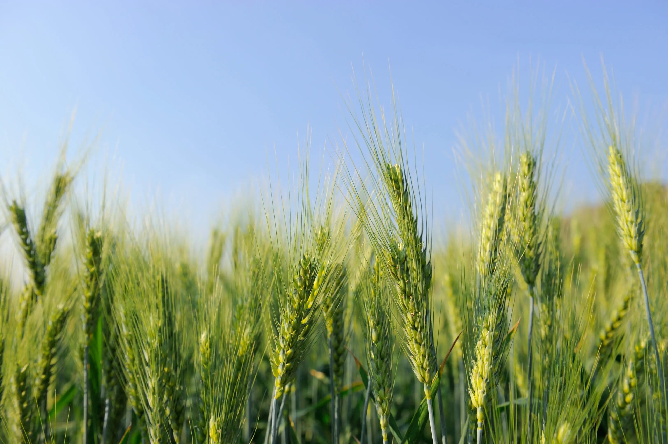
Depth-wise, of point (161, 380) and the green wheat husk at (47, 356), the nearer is point (161, 380).
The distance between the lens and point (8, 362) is 32.2 centimeters.
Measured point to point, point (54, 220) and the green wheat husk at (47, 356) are 13.5 centimeters apart.
